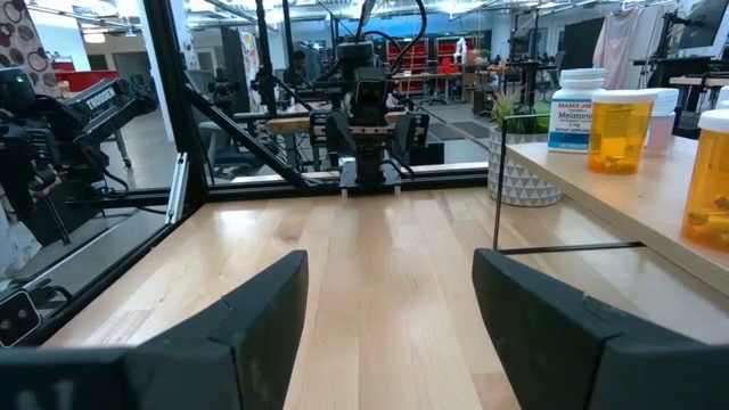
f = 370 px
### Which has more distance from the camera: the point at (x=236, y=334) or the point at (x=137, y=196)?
The point at (x=137, y=196) is the farther one.

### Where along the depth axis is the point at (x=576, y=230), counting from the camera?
Roughly 54.7 centimeters from the viewpoint.

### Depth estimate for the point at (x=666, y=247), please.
Around 20.2 centimeters.

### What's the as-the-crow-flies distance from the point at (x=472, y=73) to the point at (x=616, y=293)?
About 434.0 centimeters apart.

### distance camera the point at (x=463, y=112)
The point at (x=463, y=112) sits about 418.8 centimeters away.

